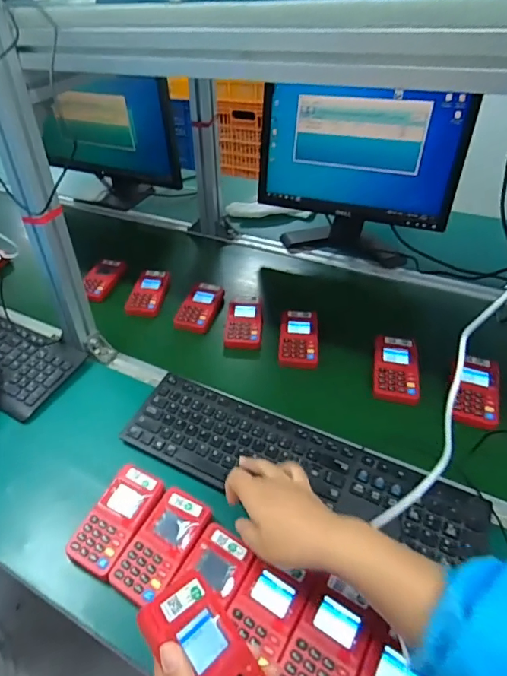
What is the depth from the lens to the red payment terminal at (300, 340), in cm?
76.0
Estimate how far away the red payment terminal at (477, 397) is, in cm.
66.2
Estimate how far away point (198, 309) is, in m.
0.83
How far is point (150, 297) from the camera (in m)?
0.90
